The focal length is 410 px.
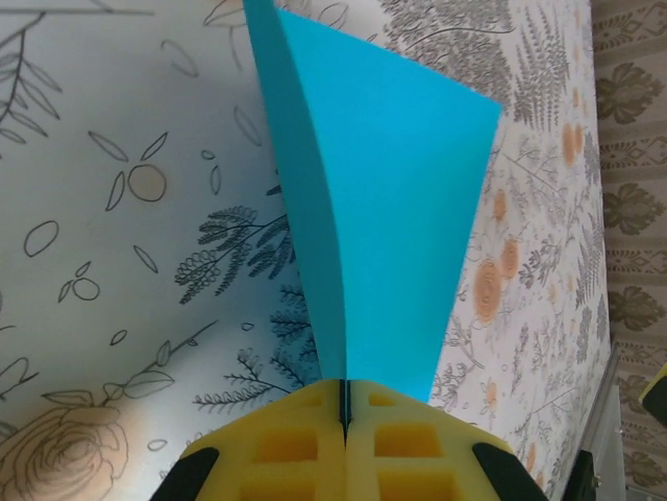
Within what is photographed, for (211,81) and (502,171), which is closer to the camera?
(211,81)

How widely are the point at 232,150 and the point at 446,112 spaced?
0.06 m

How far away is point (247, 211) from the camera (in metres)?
0.12

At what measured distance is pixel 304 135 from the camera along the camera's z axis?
91mm

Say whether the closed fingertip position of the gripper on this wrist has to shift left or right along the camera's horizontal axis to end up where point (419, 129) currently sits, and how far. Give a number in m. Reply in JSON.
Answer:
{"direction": "right", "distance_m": 0.019}

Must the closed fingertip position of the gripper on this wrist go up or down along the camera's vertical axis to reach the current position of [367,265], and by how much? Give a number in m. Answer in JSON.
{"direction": "up", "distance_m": 0.031}

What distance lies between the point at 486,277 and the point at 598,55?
390 mm

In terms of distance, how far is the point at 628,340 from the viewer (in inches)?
22.06

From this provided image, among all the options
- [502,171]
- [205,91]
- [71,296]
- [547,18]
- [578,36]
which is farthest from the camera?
[578,36]

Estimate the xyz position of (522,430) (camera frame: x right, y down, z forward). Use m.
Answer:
(0.138, 0.133, 0.300)

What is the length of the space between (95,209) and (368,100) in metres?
0.07

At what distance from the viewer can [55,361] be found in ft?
0.28

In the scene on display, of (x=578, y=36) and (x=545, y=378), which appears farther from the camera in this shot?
(x=578, y=36)

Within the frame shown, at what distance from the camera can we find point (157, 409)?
0.335 feet

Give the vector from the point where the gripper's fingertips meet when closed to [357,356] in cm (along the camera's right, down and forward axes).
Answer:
(0.4, -0.6, 1.6)

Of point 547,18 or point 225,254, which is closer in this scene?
point 225,254

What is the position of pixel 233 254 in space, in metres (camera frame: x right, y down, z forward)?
(-0.030, 0.001, 0.118)

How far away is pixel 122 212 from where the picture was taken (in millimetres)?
95

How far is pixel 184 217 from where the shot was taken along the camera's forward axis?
0.350ft

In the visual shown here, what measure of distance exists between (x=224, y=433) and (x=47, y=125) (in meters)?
0.07

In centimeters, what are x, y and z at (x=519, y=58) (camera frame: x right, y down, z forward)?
(12.8, -13.5, 28.3)

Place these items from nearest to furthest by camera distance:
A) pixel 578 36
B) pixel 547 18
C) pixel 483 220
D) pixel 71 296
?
1. pixel 71 296
2. pixel 483 220
3. pixel 547 18
4. pixel 578 36

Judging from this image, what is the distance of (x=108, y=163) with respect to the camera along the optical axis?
93 millimetres

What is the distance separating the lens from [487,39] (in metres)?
0.24

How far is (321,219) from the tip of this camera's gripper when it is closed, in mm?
43

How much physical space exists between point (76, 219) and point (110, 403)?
0.04 m

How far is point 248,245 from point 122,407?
0.05m
